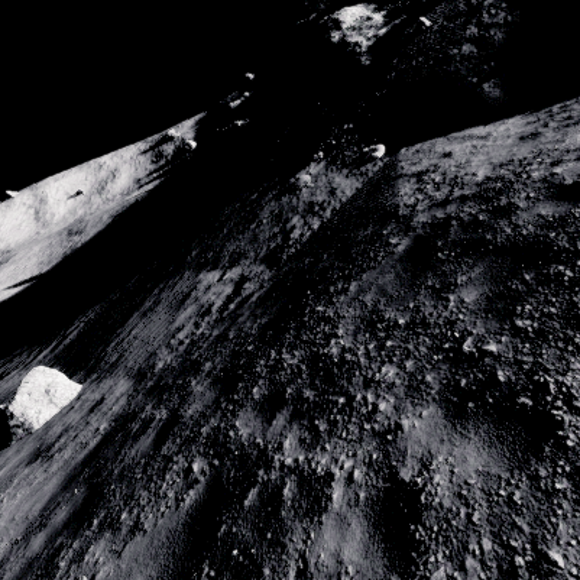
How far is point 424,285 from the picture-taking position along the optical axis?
5273mm

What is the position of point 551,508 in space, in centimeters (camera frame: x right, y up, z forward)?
(146, -121, 241)

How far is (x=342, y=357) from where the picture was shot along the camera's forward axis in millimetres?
5068

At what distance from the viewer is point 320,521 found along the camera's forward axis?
342 centimetres

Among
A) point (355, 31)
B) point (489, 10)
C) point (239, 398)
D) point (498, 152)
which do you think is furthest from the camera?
point (355, 31)

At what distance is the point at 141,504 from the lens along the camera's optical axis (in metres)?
5.12

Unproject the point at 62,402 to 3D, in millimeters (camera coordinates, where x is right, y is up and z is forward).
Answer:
(-4989, -2524, 11393)

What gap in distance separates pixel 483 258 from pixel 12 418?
10460 mm

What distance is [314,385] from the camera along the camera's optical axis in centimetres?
495

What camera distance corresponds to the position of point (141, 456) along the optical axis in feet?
20.5

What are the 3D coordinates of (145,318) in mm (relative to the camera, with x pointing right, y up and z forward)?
(-4027, -808, 14154)

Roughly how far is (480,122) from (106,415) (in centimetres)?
1130

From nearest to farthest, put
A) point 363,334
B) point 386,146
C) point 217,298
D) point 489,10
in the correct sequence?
point 363,334
point 217,298
point 386,146
point 489,10

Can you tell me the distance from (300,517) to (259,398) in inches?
77.7

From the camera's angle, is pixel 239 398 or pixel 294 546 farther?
pixel 239 398

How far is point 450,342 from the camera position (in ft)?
13.5

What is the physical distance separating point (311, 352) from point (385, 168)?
344 inches

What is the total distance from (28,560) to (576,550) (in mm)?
5928

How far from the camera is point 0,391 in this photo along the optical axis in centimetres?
1874

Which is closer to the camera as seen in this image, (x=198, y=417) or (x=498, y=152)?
(x=198, y=417)

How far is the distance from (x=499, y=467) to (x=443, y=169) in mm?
7640

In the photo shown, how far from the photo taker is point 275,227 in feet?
45.1
